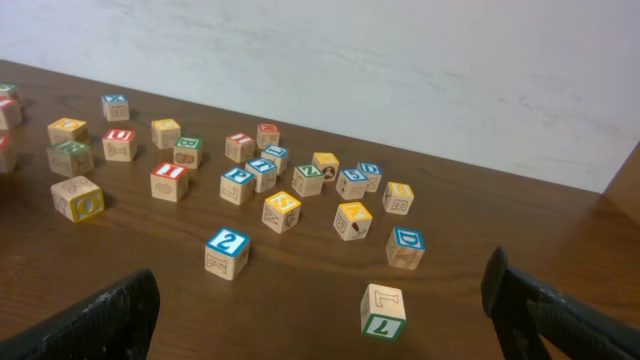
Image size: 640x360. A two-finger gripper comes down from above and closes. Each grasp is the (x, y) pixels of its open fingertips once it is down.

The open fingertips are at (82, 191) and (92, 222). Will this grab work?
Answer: Yes

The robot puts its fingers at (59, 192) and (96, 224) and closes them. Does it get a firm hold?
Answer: Yes

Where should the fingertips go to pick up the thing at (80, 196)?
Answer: [[41, 225], [116, 193]]

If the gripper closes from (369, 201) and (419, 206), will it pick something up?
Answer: Yes

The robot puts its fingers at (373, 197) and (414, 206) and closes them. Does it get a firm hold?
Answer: Yes

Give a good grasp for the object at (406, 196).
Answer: [[371, 197], [419, 211]]

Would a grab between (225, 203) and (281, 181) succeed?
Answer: Yes

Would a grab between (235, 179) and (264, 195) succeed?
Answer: Yes

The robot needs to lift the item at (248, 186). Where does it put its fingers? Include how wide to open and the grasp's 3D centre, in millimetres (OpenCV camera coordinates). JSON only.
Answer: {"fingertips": [[215, 187], [280, 186]], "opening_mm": 81, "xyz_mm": [-84, 10, 405]}

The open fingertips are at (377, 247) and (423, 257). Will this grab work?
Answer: Yes

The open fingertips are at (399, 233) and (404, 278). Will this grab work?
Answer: Yes

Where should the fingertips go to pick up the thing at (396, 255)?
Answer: [[377, 249], [424, 258]]

